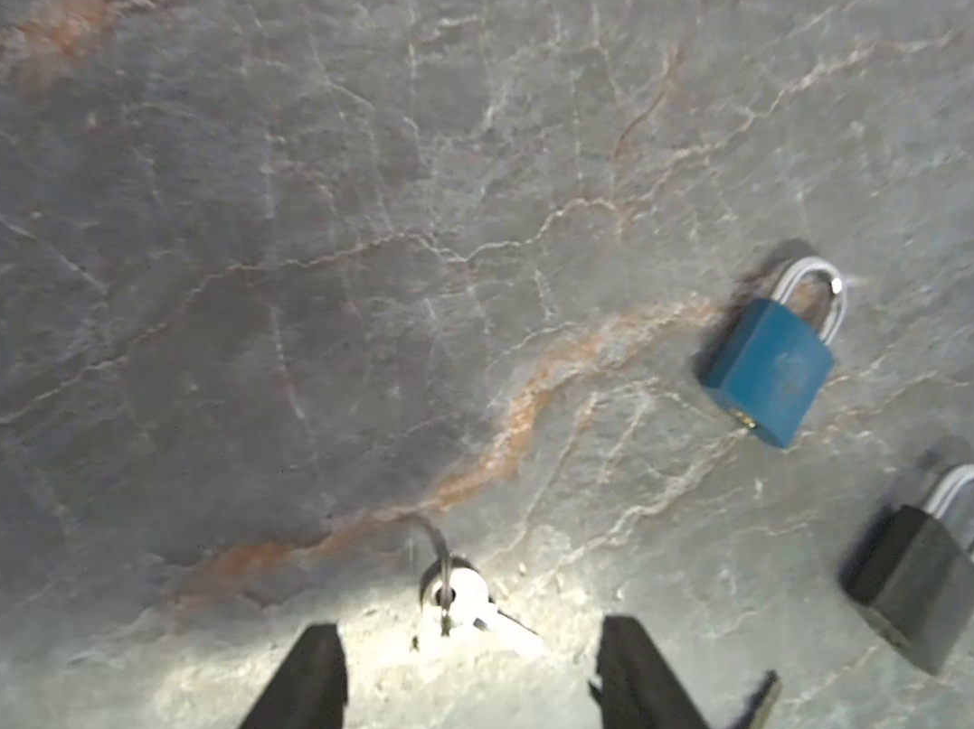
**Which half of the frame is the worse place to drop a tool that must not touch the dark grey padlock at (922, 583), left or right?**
right

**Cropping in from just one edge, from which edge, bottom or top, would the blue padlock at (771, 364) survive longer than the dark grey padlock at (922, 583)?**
bottom

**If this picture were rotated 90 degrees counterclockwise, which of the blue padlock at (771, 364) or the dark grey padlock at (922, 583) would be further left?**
the blue padlock

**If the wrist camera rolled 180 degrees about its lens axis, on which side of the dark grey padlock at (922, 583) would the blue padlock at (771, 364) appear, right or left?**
right

